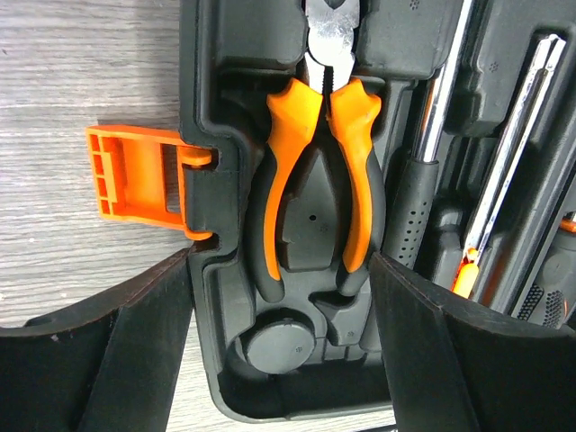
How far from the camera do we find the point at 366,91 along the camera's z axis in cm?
12.5

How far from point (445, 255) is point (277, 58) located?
111mm

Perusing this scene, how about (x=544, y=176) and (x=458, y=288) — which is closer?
(x=544, y=176)

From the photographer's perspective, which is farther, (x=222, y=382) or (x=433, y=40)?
(x=222, y=382)

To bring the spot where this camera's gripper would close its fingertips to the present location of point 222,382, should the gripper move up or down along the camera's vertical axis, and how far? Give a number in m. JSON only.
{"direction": "down", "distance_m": 0.062}

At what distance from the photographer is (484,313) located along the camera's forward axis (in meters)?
0.083

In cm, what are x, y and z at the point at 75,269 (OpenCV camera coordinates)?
(-9.5, 2.3, 15.7)

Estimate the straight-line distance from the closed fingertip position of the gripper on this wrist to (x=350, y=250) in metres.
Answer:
0.029

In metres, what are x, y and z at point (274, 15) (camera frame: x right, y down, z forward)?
(-0.004, -0.059, 0.103)

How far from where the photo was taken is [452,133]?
142mm

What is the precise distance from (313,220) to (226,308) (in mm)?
52

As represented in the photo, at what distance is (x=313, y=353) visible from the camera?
18.9cm

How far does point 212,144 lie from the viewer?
111mm

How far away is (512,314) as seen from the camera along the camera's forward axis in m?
0.177

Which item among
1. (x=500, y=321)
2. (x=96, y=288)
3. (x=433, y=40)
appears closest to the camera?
(x=500, y=321)

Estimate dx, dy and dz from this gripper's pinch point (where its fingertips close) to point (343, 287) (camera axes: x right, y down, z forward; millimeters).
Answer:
(27, 14, 9)

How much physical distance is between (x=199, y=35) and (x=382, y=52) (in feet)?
0.189

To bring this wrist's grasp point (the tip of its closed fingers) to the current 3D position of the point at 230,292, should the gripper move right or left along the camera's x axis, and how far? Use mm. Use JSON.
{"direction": "left", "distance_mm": 21}

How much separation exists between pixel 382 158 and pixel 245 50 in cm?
6.6

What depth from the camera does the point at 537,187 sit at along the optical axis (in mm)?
147

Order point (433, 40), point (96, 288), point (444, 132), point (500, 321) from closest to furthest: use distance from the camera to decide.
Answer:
point (500, 321) → point (433, 40) → point (444, 132) → point (96, 288)

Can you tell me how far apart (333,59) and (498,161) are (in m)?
0.080

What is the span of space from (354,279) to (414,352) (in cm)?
6.2

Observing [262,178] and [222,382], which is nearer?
[262,178]

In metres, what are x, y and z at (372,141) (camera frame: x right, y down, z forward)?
(0.032, -0.029, 0.133)

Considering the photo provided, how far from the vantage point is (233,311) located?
150mm

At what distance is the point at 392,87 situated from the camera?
0.405 ft
